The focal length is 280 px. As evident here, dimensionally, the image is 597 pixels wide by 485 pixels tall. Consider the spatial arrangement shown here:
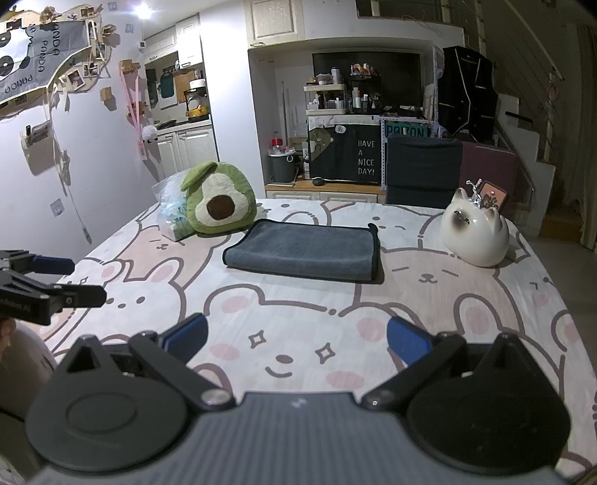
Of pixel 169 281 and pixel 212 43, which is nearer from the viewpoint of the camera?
pixel 169 281

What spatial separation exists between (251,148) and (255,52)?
885 millimetres

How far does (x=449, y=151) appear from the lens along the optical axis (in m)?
1.12

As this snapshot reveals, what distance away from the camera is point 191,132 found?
235.5cm

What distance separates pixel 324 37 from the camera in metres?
1.58

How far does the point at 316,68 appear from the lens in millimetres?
2110

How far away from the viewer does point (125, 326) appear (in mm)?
426

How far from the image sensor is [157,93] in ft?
8.75

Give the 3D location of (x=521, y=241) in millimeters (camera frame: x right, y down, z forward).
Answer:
(566, -31, 535)

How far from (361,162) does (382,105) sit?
0.56m

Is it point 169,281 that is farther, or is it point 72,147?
point 72,147

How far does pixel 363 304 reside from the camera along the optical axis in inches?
17.29

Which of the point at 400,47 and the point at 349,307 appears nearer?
the point at 349,307

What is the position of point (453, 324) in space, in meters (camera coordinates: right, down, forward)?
(0.242, 0.111, 0.375)

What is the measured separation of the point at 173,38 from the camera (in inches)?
73.59

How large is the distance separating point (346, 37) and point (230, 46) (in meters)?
0.94

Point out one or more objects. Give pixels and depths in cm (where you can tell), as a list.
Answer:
- panda banner (34, 63)
- staircase (530, 123)
- avocado plush cushion (220, 200): 65.1 cm
- bunny-print cloth (299, 328): 40.8 cm
- cat-shaped ceramic jar (476, 233): 45.9 cm
- kitchenette (187, 123): 232.3 cm

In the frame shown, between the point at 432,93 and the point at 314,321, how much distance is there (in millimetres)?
2082
